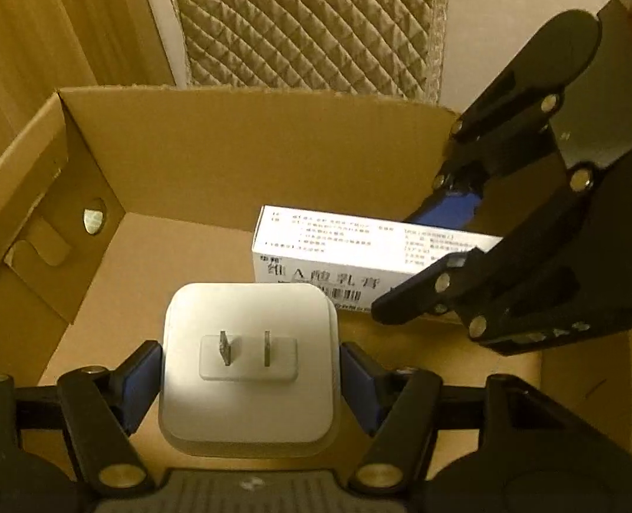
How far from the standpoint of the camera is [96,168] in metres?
0.286

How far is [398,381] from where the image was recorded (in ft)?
0.363

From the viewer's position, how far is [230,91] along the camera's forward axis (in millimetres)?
210

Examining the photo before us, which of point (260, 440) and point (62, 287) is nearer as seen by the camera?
point (260, 440)

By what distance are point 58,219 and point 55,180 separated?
2.7cm

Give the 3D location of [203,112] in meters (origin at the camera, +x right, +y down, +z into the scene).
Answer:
(-0.060, -0.079, 0.226)

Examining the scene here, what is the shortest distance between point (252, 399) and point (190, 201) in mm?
205

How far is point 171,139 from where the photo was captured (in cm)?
25.0

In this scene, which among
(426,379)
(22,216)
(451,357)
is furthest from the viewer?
(451,357)

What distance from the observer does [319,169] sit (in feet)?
0.806

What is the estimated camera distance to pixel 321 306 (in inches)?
5.85

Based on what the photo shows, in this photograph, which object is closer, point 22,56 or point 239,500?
point 239,500

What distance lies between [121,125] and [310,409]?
0.211 meters

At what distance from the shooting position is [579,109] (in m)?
0.120

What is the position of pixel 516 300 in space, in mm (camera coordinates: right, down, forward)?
(59, 13, 119)

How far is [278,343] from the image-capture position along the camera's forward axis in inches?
5.43

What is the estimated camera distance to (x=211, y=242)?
0.317 meters

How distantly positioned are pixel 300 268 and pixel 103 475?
5.17 inches

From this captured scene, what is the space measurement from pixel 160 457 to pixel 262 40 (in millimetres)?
580

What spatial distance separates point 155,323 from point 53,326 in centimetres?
7.5

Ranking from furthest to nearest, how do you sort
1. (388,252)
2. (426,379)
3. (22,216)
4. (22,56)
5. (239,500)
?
(22,56), (22,216), (388,252), (426,379), (239,500)

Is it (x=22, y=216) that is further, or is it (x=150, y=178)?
(x=150, y=178)

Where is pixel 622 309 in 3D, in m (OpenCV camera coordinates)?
(0.077, 0.013, 0.089)
